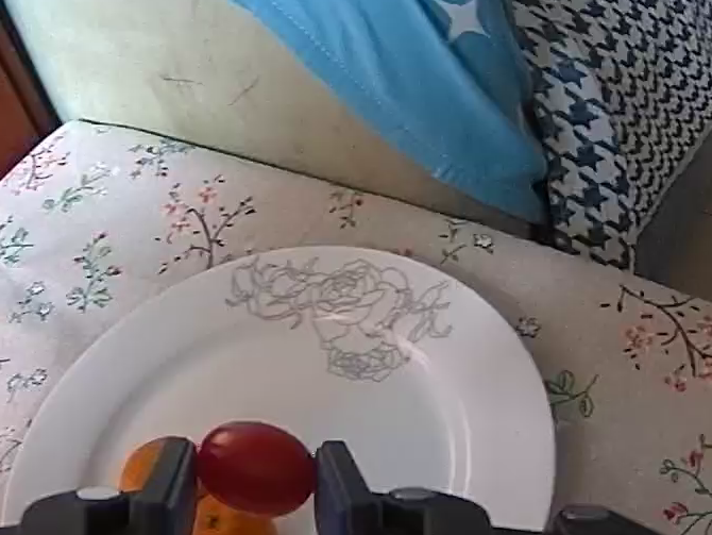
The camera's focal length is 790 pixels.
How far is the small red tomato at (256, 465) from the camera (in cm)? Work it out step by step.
Physical span ≈ 1.6 cm
Edge pixels: (246, 510), (266, 423)
Span in the image = sqrt((266 - 246)^2 + (510 - 423)^2) = 89 px
Distance from the camera = focal length * physical span / span in the image = 790 * 1.6 / 89 = 14.2 cm
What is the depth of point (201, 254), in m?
0.38
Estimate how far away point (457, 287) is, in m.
0.29
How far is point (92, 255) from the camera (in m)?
0.41
